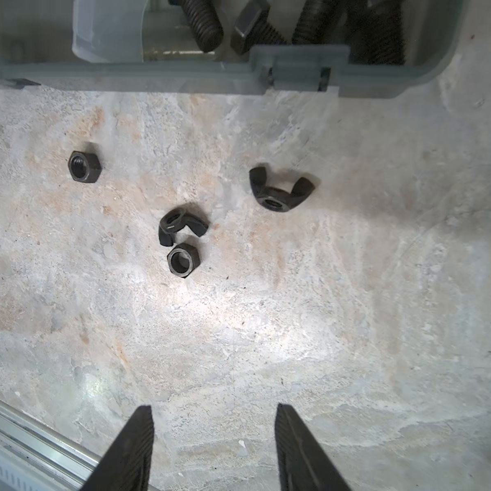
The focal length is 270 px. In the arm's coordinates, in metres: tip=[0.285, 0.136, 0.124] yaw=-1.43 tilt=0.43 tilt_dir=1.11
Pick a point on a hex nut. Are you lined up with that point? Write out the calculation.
Hex nut: at (83, 162)
Spot straight below the gripper: (265, 303)
Gap right in the image ≈ -0.145 m
Gap up in the image ≈ 0.093 m
Image right, in the arm's axes = (cos(yaw), sin(yaw)) = (cos(-1.43), sin(-1.43)) = (0.140, -0.990)
Image up, in the arm's axes = (-sin(yaw), cos(yaw)) = (0.990, 0.140)
Move = gap right × image right + gap up × image up = -0.145 × (0.140, -0.990) + 0.093 × (0.990, 0.140) = (0.072, 0.157) m
Target = tip + move = (0.285, 0.136) + (0.072, 0.157) = (0.357, 0.293) m
Length of the move = √(0.072² + 0.157²) = 0.173 m
Lined up (within 0.02 m)? 0.173 ≥ 0.02, so no
